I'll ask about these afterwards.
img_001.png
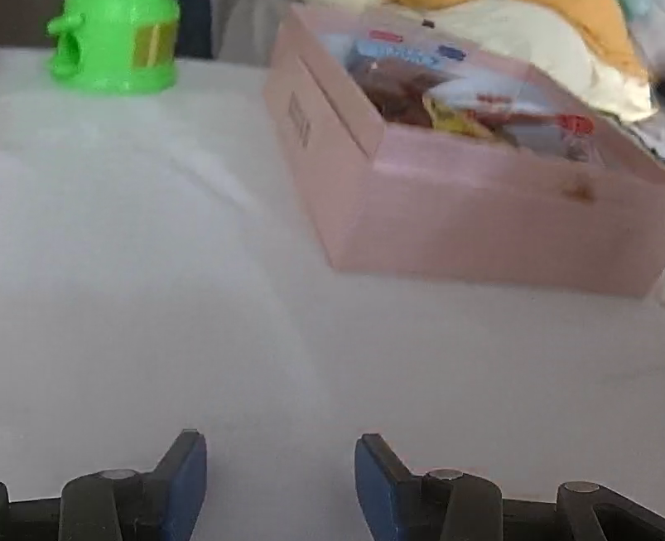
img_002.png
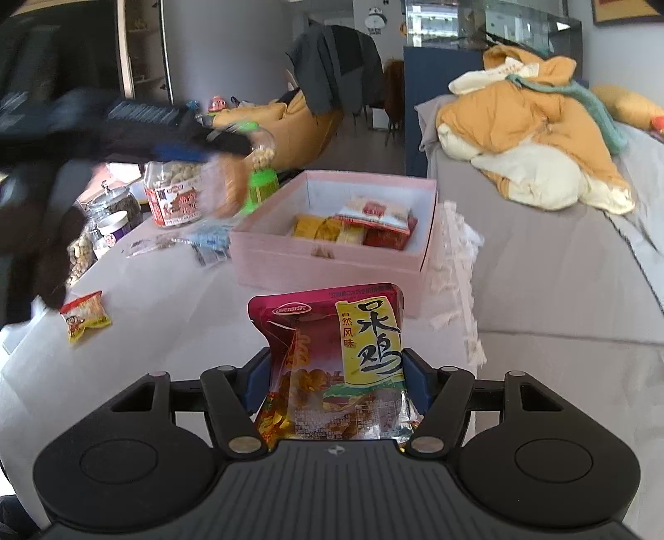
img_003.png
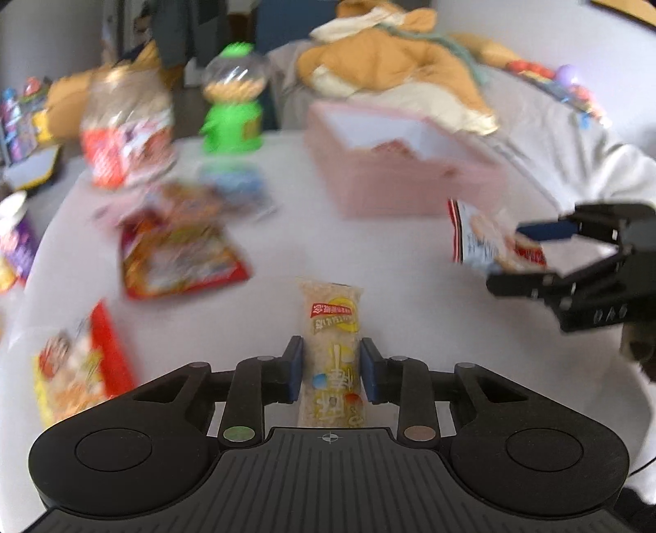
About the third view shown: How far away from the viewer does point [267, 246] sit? 9.9 in
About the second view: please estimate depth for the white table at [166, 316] 12.2 in
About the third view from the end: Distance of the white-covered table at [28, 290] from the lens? 7.9 in
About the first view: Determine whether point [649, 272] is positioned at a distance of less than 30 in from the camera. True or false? True
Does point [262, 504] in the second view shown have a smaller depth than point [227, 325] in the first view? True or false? True
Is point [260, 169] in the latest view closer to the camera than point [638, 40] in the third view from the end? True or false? True
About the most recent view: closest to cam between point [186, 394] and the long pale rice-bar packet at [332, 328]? Point [186, 394]
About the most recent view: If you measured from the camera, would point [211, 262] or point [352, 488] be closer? Point [352, 488]
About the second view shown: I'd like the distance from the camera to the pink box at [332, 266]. 11.2 in
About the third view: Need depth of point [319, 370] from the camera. 4.9 in
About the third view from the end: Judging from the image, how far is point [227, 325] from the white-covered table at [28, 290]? 2.9 in
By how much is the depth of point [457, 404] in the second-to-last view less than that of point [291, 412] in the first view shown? 4.8 in
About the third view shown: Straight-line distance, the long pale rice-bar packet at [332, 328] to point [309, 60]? 47.5 in
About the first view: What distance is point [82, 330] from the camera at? 7.6 in
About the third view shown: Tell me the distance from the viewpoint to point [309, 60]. 39.1 in
